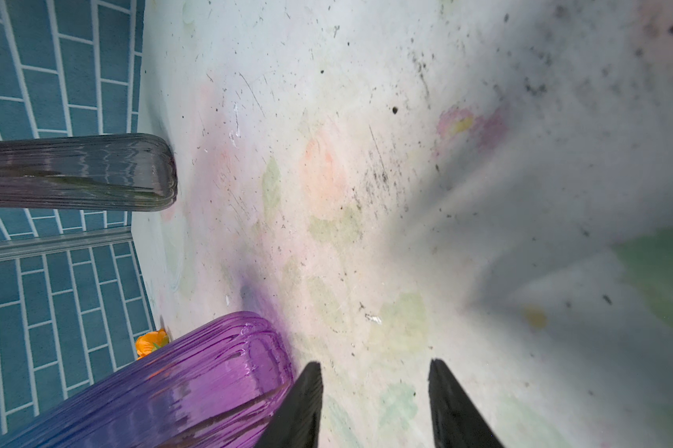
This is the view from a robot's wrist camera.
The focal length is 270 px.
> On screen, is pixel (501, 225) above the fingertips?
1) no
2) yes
2
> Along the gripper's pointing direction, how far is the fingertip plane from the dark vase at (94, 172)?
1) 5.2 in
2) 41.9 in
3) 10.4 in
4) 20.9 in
3
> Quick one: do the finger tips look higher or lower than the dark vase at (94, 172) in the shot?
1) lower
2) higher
1
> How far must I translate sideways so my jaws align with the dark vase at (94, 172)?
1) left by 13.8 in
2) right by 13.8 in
1
